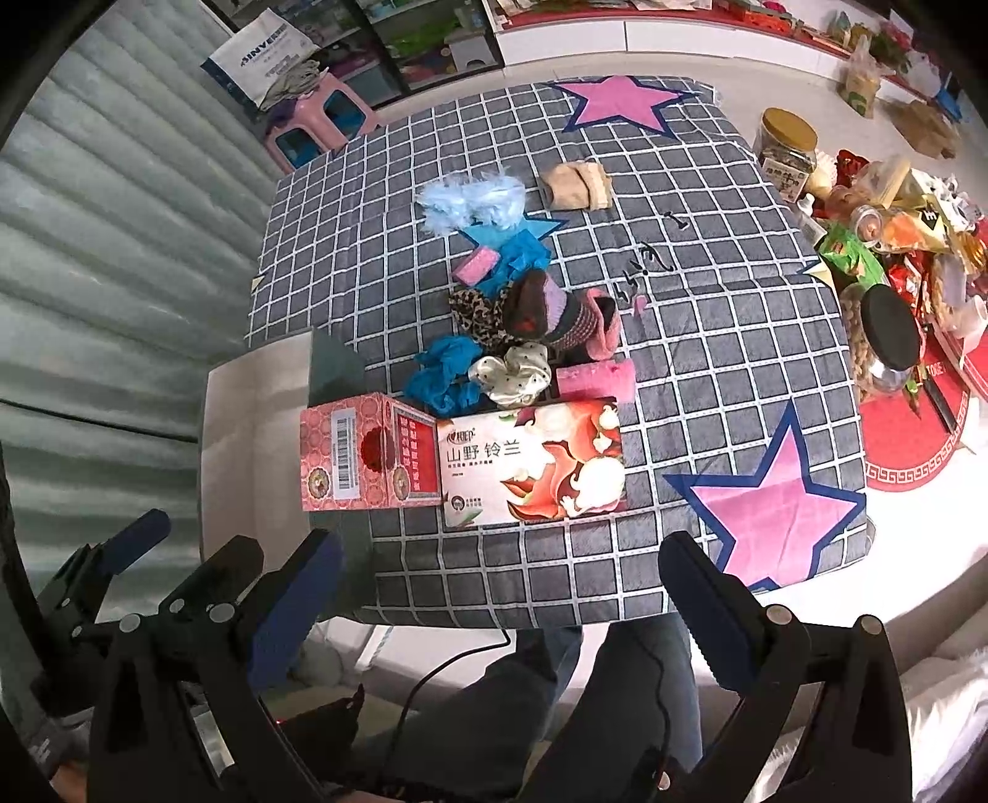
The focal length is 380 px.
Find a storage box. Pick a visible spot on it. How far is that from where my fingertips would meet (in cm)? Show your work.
Where the fingertips would meet: at (500, 527), depth: about 12.9 cm
Storage box: at (530, 464), depth: about 29.5 cm
Forward = object depth - fingertip depth = 29.5 - 12.9 = 16.6 cm
Right of the fingertips: about 2.4 cm
Down from the fingertips: about -0.4 cm
Total distance = sqrt(forward^2 + right^2 + down^2) = sqrt(16.6^2 + 2.4^2 + (-0.4)^2) = 16.8 cm
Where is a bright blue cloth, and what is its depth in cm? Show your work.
Location: (447, 358)
Opposite edges: (435, 413), (464, 335)
Span in pixels = sqrt((464 - 435)^2 + (413 - 335)^2) = 83 px
True span: about 7.8 cm
Distance = focal length * true span / span in pixels = 380 * 7.8 / 83 = 35.7 cm
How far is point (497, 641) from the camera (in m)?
0.854
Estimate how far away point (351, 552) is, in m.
0.343
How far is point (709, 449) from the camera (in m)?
0.320
